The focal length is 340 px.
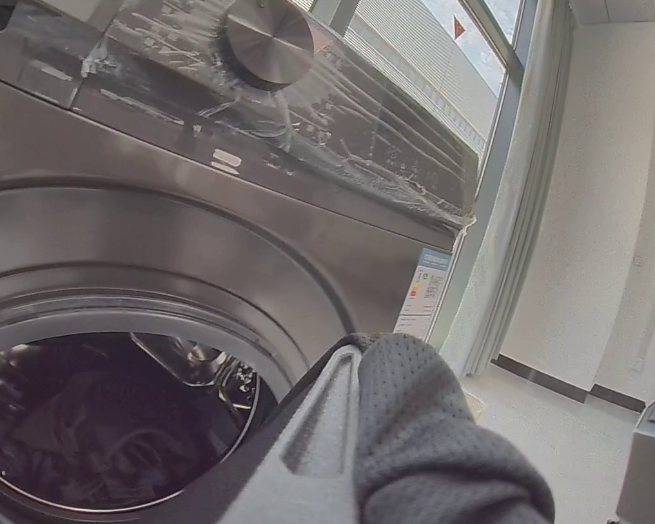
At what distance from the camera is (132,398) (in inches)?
15.15

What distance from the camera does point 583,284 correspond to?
6.178 ft

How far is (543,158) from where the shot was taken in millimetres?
1831

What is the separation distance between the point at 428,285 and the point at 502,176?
5.642 feet

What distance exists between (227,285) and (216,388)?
0.438 m

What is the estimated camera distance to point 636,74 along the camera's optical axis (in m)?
1.523

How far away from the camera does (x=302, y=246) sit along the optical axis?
0.240 metres

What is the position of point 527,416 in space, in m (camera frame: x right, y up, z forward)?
(1.046, -0.908, 1.638)

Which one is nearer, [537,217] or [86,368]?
[86,368]

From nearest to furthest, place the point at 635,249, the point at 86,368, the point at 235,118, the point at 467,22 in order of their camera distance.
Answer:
the point at 235,118, the point at 86,368, the point at 467,22, the point at 635,249

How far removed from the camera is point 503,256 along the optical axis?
1.754 meters

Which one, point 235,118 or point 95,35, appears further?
point 235,118

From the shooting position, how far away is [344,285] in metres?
0.280

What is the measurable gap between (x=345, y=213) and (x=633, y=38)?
2996 mm

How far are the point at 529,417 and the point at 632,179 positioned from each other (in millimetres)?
1642

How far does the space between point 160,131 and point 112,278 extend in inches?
3.52

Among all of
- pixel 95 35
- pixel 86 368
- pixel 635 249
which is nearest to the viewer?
pixel 95 35

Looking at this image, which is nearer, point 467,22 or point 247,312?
point 247,312

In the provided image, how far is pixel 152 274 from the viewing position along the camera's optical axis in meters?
0.195

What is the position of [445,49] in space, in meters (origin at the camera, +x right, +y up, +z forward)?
(0.566, 1.005, 1.327)

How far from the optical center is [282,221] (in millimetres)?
223

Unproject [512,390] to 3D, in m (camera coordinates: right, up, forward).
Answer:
(1.099, -0.847, 1.899)

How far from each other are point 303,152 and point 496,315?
6.787ft
